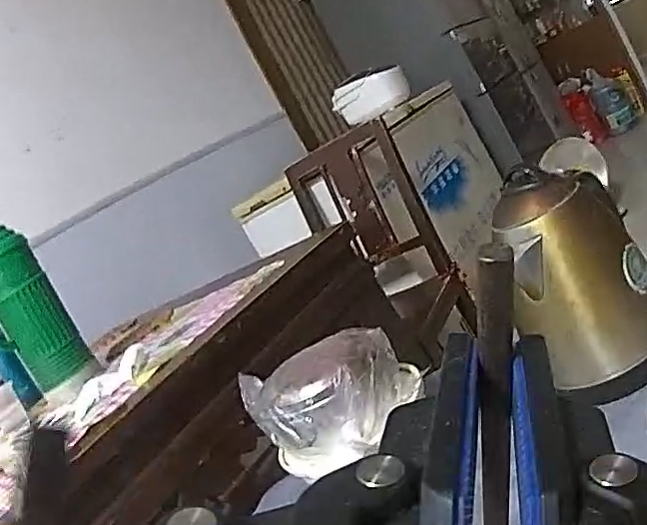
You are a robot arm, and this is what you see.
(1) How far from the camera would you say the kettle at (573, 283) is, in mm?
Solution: 508 millimetres
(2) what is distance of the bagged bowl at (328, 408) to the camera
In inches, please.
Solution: 22.9 inches
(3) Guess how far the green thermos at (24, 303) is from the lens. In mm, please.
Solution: 963 millimetres
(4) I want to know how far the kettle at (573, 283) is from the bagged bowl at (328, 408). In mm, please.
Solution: 257 millimetres
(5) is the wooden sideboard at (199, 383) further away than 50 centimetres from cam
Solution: Yes
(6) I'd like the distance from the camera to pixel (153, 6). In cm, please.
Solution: 225.3 centimetres
